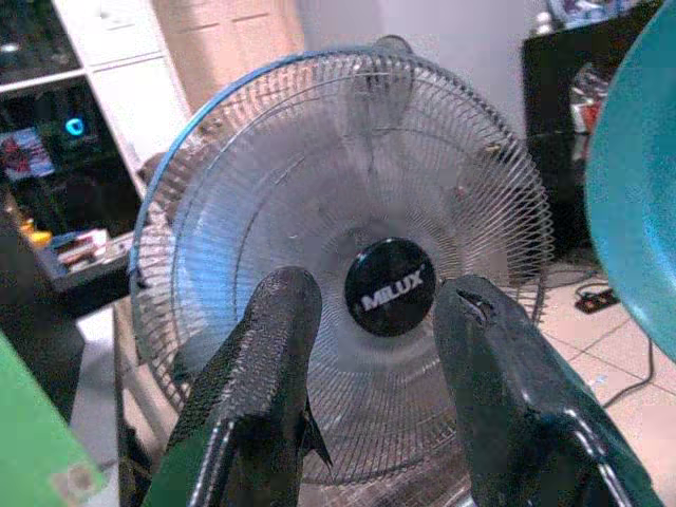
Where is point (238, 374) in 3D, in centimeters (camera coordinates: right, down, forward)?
(-1.5, 1.7, 6.3)

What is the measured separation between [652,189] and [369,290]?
20.4 cm

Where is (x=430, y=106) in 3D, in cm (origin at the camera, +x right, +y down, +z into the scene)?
(7.7, -12.9, 37.8)

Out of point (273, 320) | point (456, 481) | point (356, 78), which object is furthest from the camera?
point (456, 481)

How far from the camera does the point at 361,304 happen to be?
1.184 ft

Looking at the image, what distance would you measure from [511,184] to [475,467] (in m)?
0.371

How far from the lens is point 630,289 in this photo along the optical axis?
246 millimetres

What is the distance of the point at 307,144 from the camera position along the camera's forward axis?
35.3 centimetres

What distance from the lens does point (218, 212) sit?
1.096 ft

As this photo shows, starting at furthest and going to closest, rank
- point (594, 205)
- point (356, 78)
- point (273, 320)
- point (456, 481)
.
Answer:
1. point (456, 481)
2. point (356, 78)
3. point (594, 205)
4. point (273, 320)

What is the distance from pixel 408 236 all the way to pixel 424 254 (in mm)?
21

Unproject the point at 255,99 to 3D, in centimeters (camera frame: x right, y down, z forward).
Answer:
(-6.8, -12.2, 34.1)

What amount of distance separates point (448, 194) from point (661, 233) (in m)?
0.175

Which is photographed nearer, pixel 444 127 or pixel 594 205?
pixel 594 205

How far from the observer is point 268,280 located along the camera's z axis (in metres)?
0.095

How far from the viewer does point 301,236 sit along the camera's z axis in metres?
0.352

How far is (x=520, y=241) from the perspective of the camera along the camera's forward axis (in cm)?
42.1

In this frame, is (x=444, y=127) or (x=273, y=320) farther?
(x=444, y=127)

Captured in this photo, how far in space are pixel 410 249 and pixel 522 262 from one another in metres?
0.135

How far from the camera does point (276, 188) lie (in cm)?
34.5

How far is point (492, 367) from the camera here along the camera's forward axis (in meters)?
0.069

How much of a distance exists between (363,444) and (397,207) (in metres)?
0.215

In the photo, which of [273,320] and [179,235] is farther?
[179,235]
